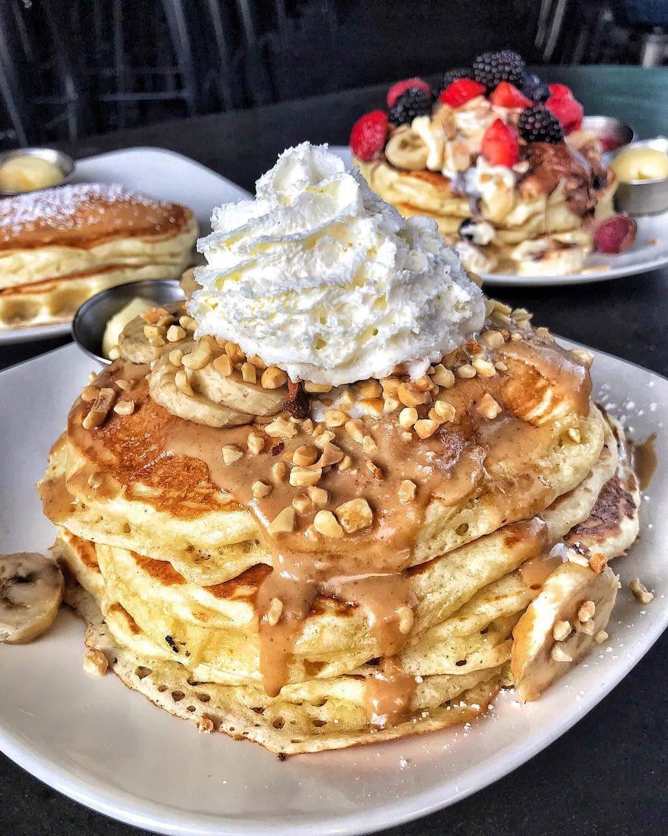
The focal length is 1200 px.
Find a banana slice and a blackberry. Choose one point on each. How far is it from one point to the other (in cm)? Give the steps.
Banana slice: at (560, 625), depth ≈ 29.3 cm
Blackberry: at (498, 69), depth ≈ 55.0 cm
Difference in the image plane ≈ 21.1 cm
Depth difference = 55.0 − 29.3 = 25.7 cm
Total distance = √(difference in the image plane² + depth difference²) = √(21.1² + 25.7²) = 33.3 cm
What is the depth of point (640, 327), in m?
0.484
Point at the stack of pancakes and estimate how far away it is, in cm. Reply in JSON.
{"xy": [340, 532], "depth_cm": 28.5}
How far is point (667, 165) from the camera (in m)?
0.586
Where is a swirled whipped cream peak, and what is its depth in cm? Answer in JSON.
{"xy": [331, 277], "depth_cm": 30.5}
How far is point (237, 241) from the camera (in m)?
0.316
